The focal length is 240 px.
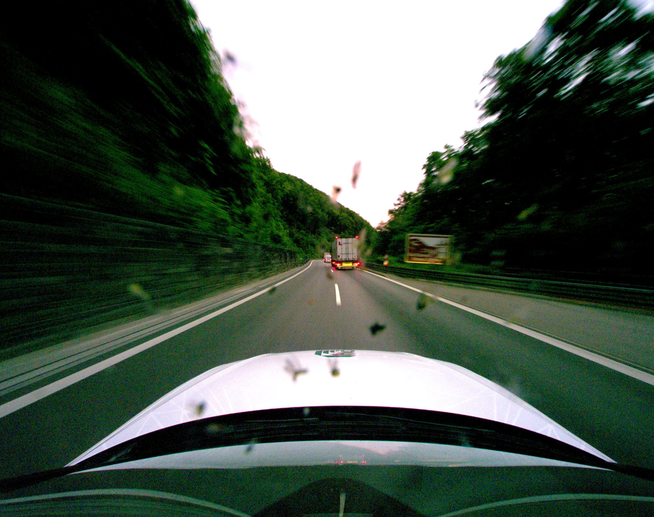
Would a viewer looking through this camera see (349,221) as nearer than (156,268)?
No

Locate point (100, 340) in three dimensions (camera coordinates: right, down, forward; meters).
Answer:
(-4.49, 1.59, 4.75)

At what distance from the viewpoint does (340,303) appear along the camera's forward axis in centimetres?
830

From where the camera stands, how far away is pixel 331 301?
28.5 ft

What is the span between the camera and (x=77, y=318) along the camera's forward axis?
15.5 ft

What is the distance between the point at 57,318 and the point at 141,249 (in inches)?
94.6

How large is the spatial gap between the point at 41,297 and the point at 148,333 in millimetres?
1798

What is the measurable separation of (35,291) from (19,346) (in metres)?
0.85

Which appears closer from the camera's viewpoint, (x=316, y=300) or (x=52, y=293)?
(x=52, y=293)

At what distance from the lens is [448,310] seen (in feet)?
22.5

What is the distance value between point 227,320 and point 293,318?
1744 mm

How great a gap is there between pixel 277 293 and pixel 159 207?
6392mm

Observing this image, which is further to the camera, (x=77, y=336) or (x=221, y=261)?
(x=221, y=261)

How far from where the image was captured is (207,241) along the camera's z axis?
32.2ft

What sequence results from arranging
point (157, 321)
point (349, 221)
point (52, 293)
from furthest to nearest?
point (349, 221)
point (157, 321)
point (52, 293)

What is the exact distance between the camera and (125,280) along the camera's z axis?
19.2 feet

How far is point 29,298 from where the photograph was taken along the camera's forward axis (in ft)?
13.2

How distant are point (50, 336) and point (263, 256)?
13547mm

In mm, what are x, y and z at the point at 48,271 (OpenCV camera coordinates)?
(-5000, 252, 4320)

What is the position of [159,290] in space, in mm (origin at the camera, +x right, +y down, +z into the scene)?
(-4878, 938, 6922)

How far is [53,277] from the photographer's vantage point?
440cm

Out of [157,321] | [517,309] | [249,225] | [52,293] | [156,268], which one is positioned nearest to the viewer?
[52,293]

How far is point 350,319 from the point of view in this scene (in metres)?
6.15
